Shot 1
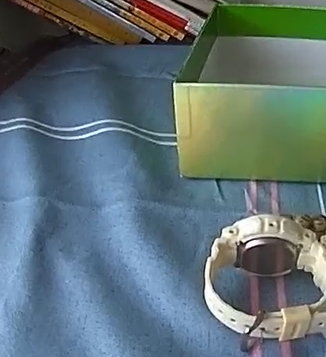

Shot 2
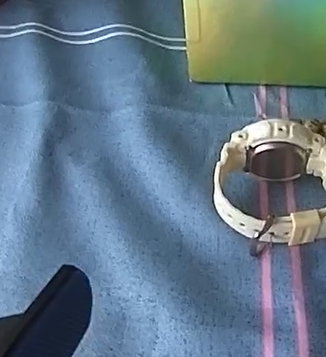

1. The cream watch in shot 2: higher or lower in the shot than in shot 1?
higher
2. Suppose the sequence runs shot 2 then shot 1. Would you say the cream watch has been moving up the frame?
no
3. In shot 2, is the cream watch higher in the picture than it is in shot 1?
yes
